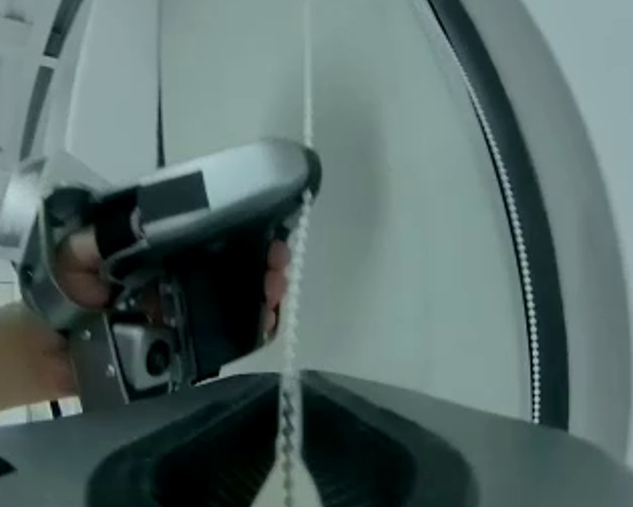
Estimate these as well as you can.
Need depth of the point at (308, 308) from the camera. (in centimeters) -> around 47.1 centimeters
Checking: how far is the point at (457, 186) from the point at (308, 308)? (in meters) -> around 0.275 meters
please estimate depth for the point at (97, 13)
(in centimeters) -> around 60.1 centimeters
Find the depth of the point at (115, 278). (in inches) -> around 5.2 inches
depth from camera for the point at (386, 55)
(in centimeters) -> around 36.6 centimeters
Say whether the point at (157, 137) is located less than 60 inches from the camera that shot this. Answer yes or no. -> yes
